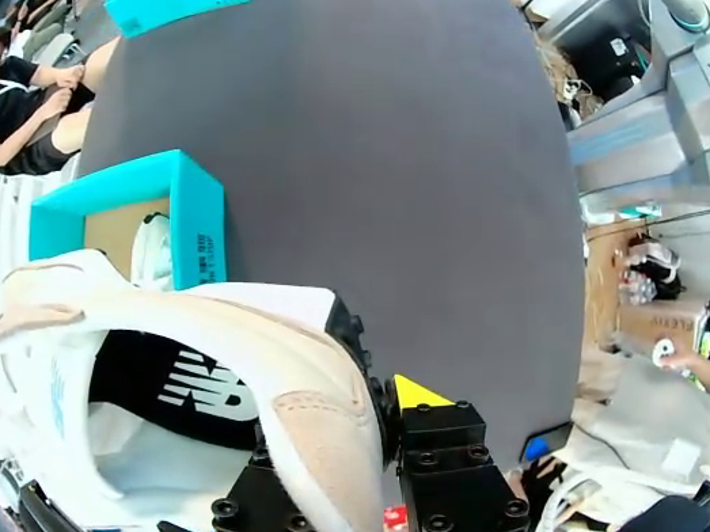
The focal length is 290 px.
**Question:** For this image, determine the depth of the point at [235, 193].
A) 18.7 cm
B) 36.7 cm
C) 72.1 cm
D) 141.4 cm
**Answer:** B)

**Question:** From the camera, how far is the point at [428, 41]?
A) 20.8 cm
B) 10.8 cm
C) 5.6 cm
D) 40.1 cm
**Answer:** D)

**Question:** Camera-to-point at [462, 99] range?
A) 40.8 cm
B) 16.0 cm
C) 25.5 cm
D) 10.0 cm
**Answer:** A)

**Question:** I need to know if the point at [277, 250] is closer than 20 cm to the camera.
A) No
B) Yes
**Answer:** A)

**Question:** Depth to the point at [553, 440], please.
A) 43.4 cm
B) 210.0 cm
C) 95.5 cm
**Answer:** A)

